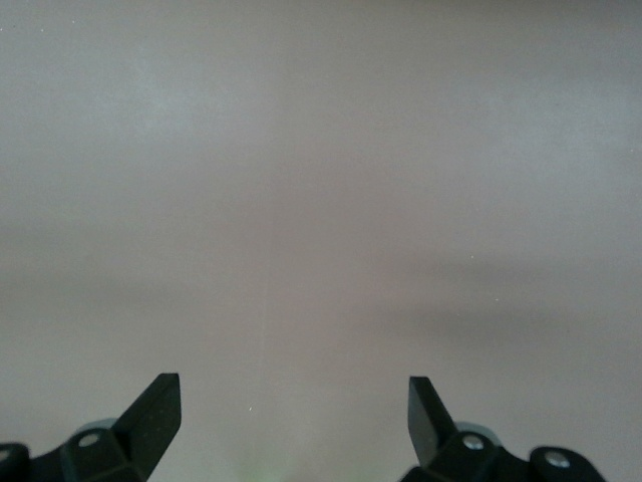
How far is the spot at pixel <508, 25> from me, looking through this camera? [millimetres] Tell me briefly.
Roughly 513 millimeters.
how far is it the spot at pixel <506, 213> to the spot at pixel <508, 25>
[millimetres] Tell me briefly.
253 millimeters or so.
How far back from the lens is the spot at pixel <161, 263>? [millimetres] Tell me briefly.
That's 582 millimeters.
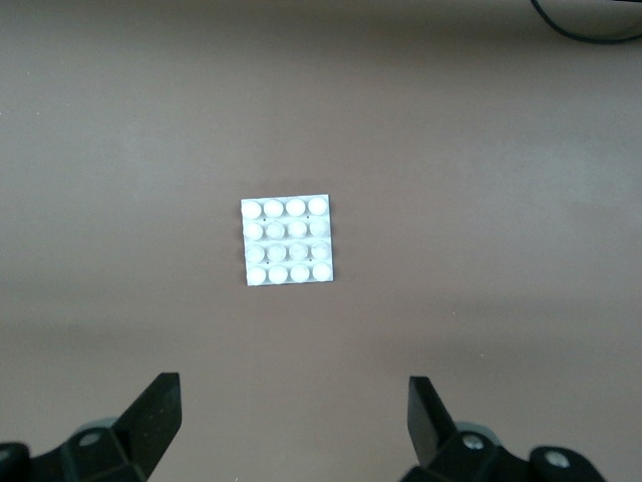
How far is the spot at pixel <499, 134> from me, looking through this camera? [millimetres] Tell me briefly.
Roughly 564 millimeters.
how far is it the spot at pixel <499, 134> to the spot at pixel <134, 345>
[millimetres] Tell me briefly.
627 millimeters or so.
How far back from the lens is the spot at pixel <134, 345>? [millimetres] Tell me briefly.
That's 584 millimeters.
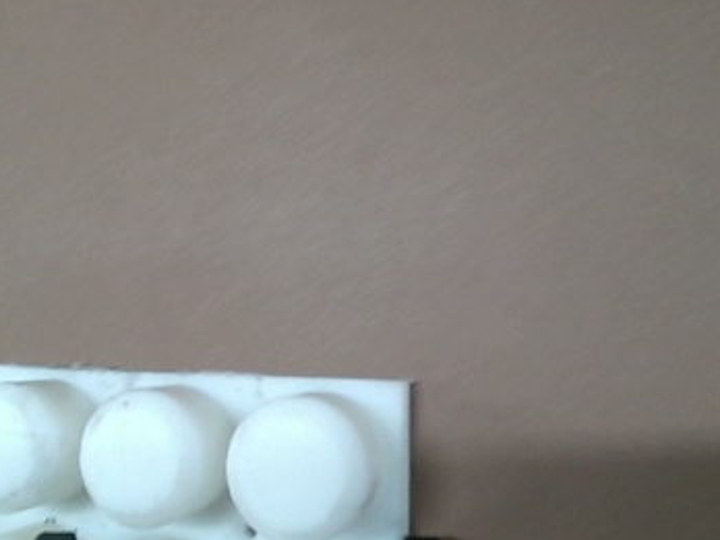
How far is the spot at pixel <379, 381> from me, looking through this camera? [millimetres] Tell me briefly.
Roughly 154 millimeters.
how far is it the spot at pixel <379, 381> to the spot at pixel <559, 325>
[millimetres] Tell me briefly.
35 millimeters or so.
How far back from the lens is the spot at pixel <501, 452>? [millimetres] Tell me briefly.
That's 153 millimeters.
